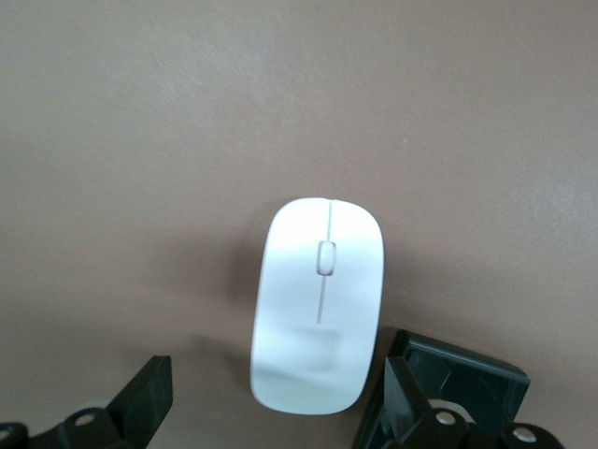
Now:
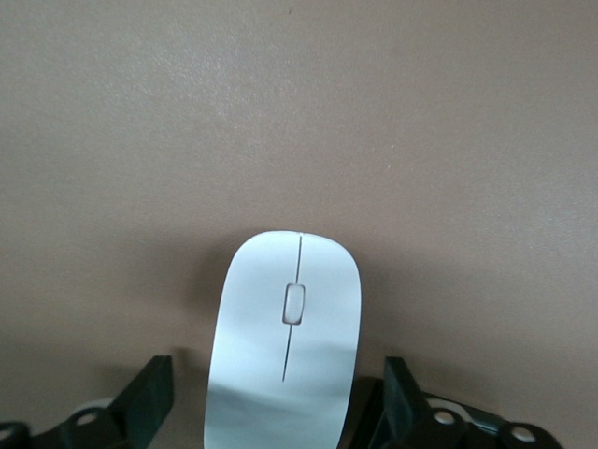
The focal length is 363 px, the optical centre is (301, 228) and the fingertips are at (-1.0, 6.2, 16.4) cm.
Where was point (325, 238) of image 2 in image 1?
[351, 204]
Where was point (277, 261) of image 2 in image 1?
[310, 222]
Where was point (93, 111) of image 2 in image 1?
[153, 100]
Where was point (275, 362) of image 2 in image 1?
[310, 309]
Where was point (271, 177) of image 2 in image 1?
[303, 153]
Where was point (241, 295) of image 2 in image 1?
[281, 252]
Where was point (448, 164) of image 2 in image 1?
[457, 137]
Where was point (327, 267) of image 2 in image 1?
[354, 228]
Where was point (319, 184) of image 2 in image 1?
[344, 158]
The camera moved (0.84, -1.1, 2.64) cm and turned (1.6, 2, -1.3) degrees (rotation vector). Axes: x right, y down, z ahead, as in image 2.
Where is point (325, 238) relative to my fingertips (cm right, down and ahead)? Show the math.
Match in image 1: (351, 204)
Lens distortion: small
Corrected for the turn = (351, 204) rotated by (-1.6, -2, 1.3) degrees = (338, 215)
Parallax in y = 215 − 238 = -23 px
Pixels from centre = 215 − 228 = -13 px
Depth = (focal length × move down − pixels from centre × move ahead) ÷ parallax = (363 × (-1.1) − (-13) × 2.64) ÷ (-23) = (-399.3 − (-34.32)) ÷ (-23) = -364.98 ÷ (-23) = 15.9 cm
Right of the camera = (x − centre x) × depth ÷ focal length = (325 − 301) × 15.9 ÷ 363 = 1.1 cm
Down from the camera = (y − centre y) × depth ÷ focal length = (238 − 228) × 15.9 ÷ 363 = 0.4 cm
From the fingertips = (right, down, depth) − fingertips = (1.1, 0.4, 15.9) − (-1.0, 6.2, 16.4) = (2.1, -5.8, -0.5) cm
Between the fingers? no
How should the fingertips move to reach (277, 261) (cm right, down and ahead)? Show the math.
Match in image 1: (310, 222)
Lens distortion: small
Corrected for the turn = (310, 222) rotated by (-1.6, -2, 1.3) degrees = (297, 232)
Parallax in y = 232 − 261 = -29 px
Pixels from centre = 232 − 228 = 4 px
Depth = (focal length × move down − pixels from centre × move ahead) ÷ parallax = (363 × (-1.1) − 4 × 2.64) ÷ (-29) = (-399.3 − 10.56) ÷ (-29) = -409.86 ÷ (-29) = 14.1 cm
Right of the camera = (x − centre x) × depth ÷ focal length = (277 − 301) × 14.1 ÷ 363 = -0.9 cm
Down from the camera = (y − centre y) × depth ÷ focal length = (261 − 228) × 14.1 ÷ 363 = 1.3 cm
From the fingertips = (right, down, depth) − fingertips = (-0.9, 1.3, 14.1) − (-1.0, 6.2, 16.4) = (0.1, -4.9, -2.3) cm
Between the fingers? no
